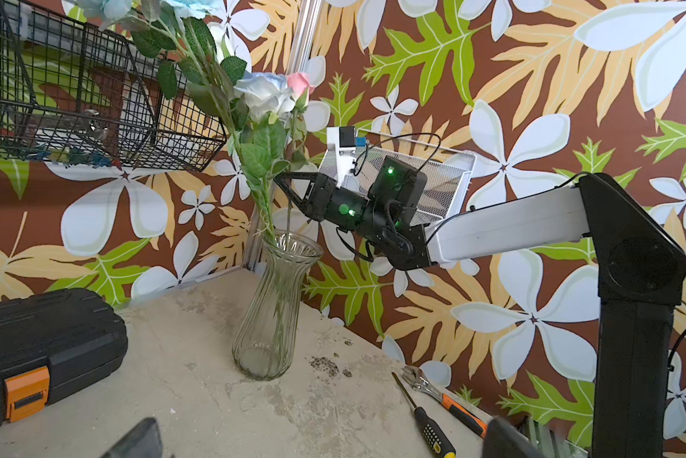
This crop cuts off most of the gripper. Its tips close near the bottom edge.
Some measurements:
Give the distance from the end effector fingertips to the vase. ~0.447 m
